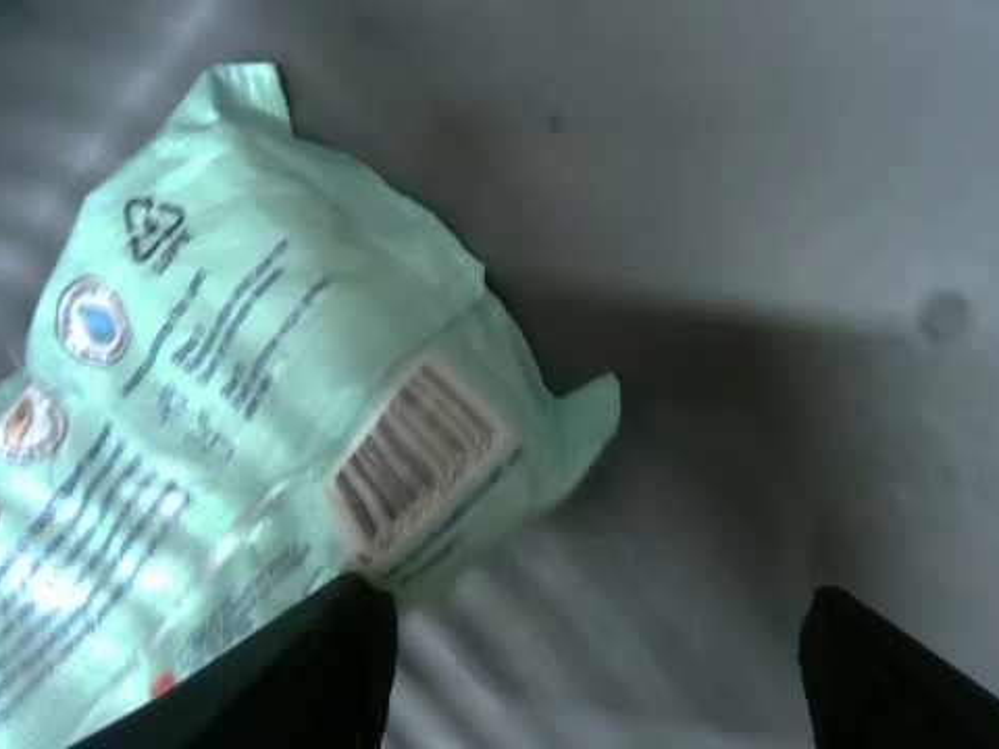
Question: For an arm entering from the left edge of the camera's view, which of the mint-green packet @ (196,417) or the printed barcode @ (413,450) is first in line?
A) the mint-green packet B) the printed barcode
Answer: A

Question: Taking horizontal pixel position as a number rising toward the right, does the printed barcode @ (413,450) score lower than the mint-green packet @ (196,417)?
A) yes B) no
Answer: B

